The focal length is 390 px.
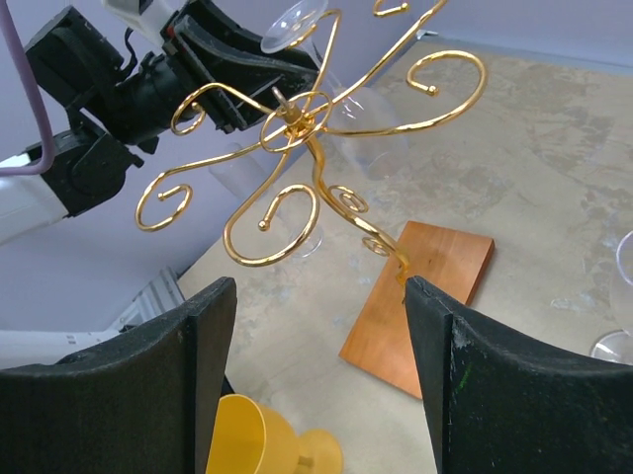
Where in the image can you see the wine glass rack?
[295,120]

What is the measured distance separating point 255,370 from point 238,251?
240mm

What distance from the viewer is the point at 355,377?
48.8 cm

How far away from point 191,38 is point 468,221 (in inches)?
15.71

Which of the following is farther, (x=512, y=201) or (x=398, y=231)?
(x=398, y=231)

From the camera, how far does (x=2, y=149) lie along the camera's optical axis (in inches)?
21.58

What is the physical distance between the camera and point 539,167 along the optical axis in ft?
1.702

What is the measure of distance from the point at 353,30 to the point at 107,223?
596 millimetres

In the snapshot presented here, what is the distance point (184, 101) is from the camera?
34.4 cm

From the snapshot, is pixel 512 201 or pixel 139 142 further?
pixel 512 201

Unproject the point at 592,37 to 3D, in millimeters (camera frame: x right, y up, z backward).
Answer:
(396, 302, -564)

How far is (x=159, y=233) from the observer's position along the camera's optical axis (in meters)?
0.755

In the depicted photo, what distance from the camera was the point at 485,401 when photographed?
0.077m

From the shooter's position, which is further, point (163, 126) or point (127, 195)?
point (127, 195)

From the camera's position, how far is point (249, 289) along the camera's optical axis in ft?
2.161

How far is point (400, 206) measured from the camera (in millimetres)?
598

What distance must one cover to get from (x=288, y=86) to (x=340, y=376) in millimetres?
351

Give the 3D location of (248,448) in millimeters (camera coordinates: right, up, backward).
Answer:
(-76, -211, -394)
